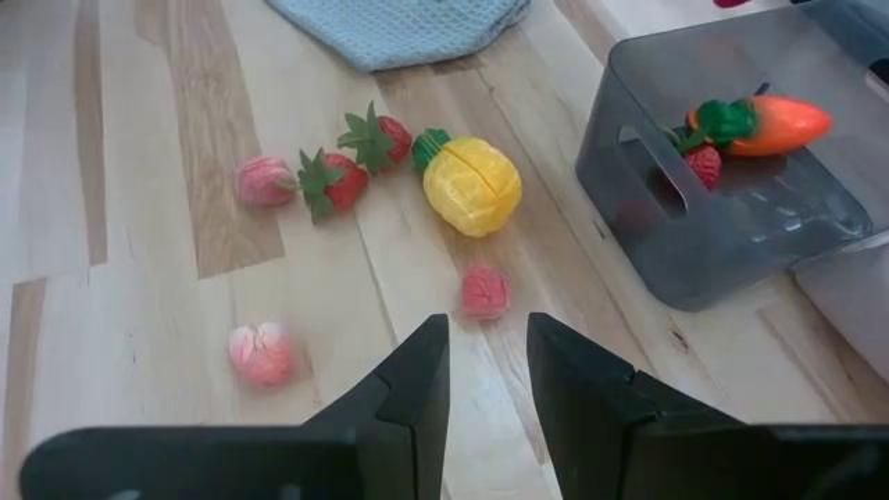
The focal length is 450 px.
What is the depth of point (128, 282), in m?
0.236
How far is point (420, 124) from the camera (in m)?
0.308
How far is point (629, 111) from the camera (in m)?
0.227
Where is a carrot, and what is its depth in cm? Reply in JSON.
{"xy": [764, 125], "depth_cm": 28.8}
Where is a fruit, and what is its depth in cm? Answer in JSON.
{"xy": [470, 174], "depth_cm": 23.6}
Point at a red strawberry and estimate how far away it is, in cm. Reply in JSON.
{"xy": [702, 159], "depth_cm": 27.7}
